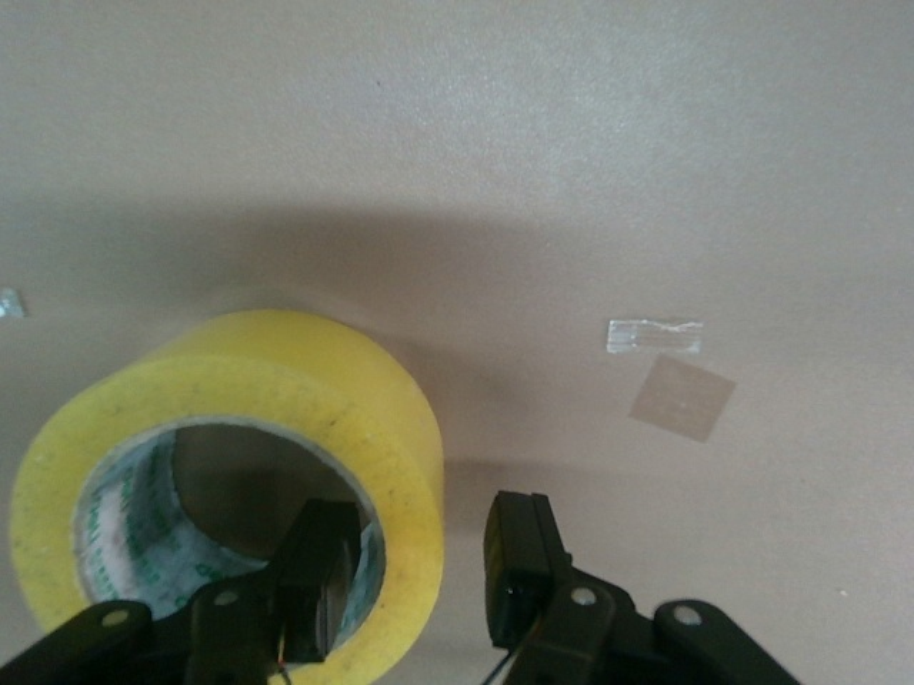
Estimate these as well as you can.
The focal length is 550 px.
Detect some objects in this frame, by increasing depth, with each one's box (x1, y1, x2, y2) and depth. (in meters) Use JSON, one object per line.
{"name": "yellow tape roll", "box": [11, 311, 443, 684], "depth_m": 0.126}
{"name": "clear tape piece", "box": [0, 287, 26, 318], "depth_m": 0.169}
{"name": "clear tape piece", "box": [607, 318, 704, 354], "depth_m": 0.178}
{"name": "brown square patch", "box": [630, 355, 735, 442], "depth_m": 0.185}

